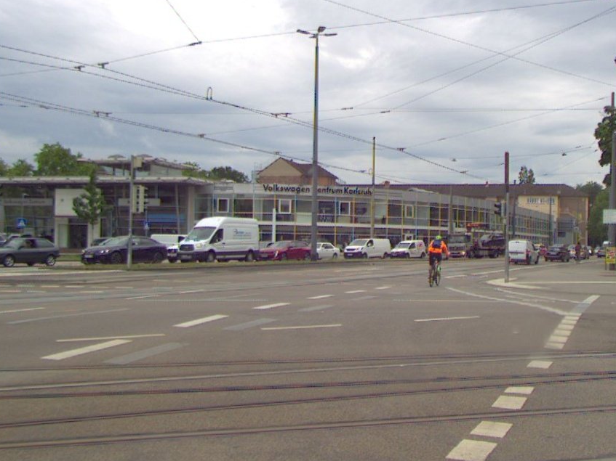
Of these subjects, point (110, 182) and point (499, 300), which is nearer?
point (499, 300)

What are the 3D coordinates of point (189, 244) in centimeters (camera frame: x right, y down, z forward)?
(-643, 75, 3968)

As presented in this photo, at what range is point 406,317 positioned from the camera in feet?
40.0

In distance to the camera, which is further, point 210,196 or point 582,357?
point 210,196

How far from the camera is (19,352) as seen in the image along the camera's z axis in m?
8.51

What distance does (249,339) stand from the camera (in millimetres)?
9696

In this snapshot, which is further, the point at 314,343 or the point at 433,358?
the point at 314,343

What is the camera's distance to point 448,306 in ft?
46.4

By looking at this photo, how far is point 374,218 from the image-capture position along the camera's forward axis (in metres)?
79.3

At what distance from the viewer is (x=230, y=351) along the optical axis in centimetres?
881

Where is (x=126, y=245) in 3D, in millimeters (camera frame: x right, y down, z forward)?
(-7659, 636, 30915)

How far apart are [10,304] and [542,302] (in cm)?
1070

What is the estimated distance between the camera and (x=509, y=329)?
434 inches

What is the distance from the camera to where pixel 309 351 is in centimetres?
903

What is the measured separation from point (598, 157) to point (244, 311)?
3850 centimetres

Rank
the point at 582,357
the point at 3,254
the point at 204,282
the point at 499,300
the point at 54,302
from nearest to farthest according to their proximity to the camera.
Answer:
the point at 582,357, the point at 54,302, the point at 499,300, the point at 204,282, the point at 3,254

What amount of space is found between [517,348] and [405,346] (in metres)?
1.52

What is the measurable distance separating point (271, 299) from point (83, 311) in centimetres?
412

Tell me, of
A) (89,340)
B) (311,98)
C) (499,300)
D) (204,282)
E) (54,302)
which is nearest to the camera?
(89,340)

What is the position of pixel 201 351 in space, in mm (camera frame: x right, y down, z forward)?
(-1269, 1413, 8770)

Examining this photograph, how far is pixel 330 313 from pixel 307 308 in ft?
2.68

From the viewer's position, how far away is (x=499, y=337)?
33.9 feet

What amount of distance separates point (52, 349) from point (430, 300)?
854 centimetres
